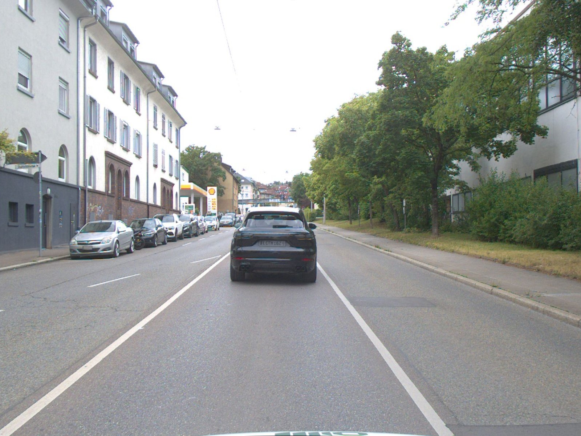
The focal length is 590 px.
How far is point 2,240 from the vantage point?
21856mm

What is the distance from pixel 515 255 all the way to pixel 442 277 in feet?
13.4

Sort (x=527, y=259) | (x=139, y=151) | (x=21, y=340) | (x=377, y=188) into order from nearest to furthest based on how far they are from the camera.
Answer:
(x=21, y=340) < (x=527, y=259) < (x=377, y=188) < (x=139, y=151)

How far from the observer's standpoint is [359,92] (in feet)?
180

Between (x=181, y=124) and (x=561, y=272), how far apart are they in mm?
51631

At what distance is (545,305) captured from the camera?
962cm

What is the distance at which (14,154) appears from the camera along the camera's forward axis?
21.0m

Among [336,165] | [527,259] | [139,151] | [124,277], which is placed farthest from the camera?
[336,165]

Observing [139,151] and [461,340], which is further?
[139,151]

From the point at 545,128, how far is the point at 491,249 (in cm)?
902

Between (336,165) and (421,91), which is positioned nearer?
(421,91)

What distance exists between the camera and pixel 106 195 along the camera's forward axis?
115ft

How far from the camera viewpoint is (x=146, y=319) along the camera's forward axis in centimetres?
850

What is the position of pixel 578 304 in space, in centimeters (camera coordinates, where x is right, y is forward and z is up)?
(465, 948, -134)

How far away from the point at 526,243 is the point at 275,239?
12439mm

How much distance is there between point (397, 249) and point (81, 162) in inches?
685

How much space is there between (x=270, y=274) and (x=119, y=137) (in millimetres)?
28424

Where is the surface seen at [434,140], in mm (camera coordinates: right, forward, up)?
(7747, 31494, 3947)

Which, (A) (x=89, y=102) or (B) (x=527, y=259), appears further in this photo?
(A) (x=89, y=102)

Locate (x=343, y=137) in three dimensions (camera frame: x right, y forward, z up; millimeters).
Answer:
(3538, 38900, 5098)

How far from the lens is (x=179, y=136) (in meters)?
61.1

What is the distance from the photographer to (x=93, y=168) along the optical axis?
33.5 m

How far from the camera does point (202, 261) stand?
19200 mm
